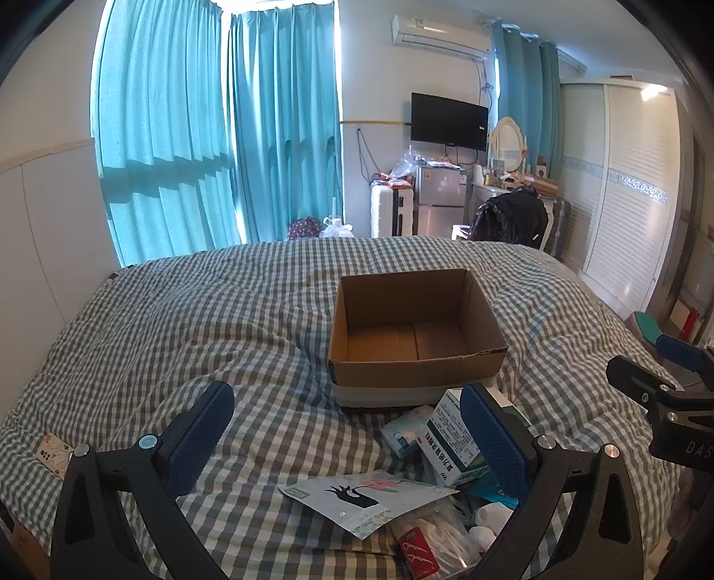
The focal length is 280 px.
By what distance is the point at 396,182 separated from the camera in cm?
186.5

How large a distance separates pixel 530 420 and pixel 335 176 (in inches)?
92.70

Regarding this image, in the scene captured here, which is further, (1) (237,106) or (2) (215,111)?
(1) (237,106)

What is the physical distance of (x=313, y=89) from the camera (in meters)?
1.759

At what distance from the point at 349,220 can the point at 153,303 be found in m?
2.012

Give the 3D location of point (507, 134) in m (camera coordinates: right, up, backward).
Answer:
(1.468, 1.571, -1.830)

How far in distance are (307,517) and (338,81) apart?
8.367 ft

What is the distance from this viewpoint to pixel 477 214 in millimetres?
1383

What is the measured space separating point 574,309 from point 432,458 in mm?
434

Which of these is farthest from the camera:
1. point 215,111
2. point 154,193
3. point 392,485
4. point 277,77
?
point 277,77

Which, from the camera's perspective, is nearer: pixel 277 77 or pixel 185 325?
pixel 185 325

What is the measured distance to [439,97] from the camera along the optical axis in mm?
1687

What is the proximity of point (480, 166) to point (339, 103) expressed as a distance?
1.301m

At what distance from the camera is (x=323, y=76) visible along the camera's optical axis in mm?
1704

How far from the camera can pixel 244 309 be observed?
49.2 centimetres

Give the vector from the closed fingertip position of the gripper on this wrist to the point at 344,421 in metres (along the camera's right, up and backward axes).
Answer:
(-0.003, -0.113, -0.201)

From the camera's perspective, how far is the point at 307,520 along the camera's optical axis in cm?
17.4

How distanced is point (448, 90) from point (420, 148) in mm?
648

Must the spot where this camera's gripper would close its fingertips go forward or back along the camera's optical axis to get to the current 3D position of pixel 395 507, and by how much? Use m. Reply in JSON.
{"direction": "forward", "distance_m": 0.028}

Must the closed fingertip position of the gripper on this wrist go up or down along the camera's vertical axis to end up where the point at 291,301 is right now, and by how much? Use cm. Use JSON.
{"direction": "up", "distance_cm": 4.4}

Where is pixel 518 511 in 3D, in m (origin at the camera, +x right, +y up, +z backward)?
(0.040, -0.048, -0.041)

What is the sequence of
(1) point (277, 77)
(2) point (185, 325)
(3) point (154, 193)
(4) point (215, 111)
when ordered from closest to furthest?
(2) point (185, 325) < (3) point (154, 193) < (4) point (215, 111) < (1) point (277, 77)

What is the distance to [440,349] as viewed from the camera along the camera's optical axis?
43.6 centimetres

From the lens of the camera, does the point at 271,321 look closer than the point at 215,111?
Yes

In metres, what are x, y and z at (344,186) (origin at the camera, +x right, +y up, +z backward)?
(-0.020, 1.025, -2.197)

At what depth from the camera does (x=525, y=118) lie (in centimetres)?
173.3

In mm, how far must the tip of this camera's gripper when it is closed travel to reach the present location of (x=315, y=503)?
124
